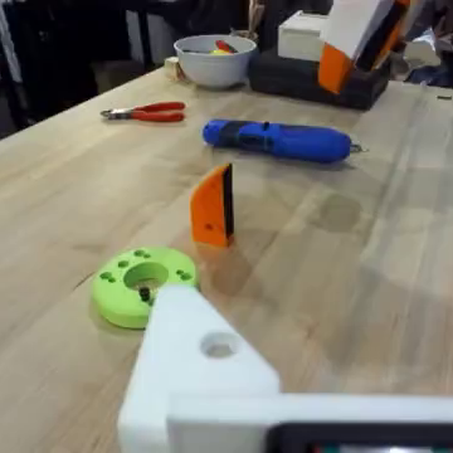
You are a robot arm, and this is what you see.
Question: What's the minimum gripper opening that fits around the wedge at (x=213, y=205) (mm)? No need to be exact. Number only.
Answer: 43

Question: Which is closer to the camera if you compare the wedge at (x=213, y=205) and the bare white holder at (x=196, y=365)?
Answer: bare white holder

